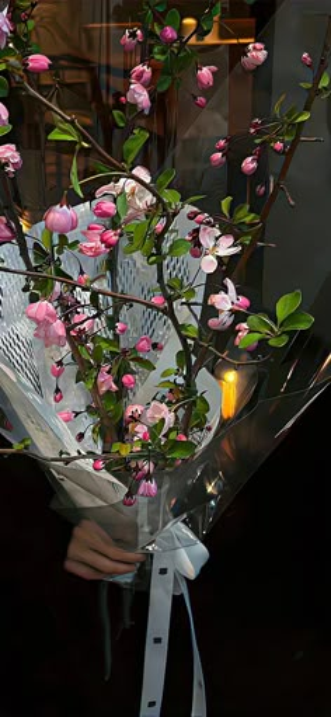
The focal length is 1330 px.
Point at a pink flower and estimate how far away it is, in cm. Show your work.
Pixel: (215, 247)
Edges: (209, 272), (218, 229)
Size in pixels = √((218 − 209)² + (272 − 229)²) = 44 px
Real size ≈ 4.5 cm
Distance = focal length × real size ÷ size in pixels = 1330 × 4.5 ÷ 44 = 136.0 cm
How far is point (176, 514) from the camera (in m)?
1.490
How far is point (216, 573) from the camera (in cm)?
199.2
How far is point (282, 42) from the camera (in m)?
1.582
